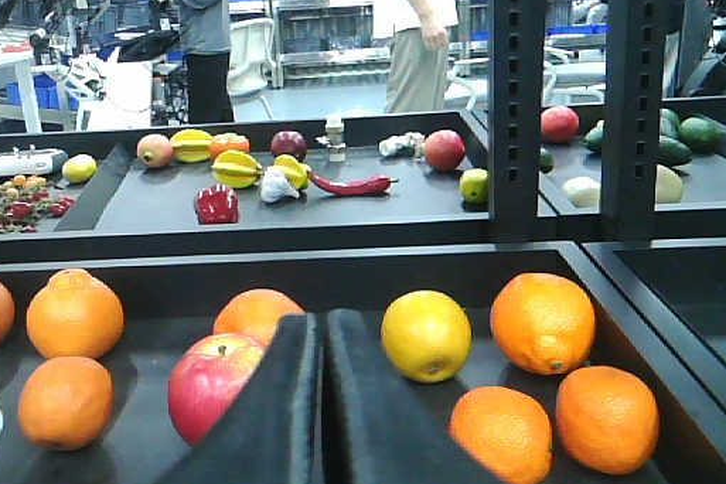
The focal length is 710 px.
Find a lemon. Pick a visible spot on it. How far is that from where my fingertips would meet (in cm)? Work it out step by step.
Where the fingertips would meet: at (318, 372), depth: about 12.0 cm
Lemon: at (426, 330), depth: about 64.9 cm
Forward = object depth - fingertip depth = 64.9 - 12.0 = 52.9 cm
Right of the fingertips: about 9.9 cm
Down from the fingertips: about 9.4 cm
Distance = sqrt(forward^2 + right^2 + down^2) = sqrt(52.9^2 + 9.9^2 + 9.4^2) = 54.6 cm
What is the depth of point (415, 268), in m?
0.820
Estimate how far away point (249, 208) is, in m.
1.242
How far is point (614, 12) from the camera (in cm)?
75.8
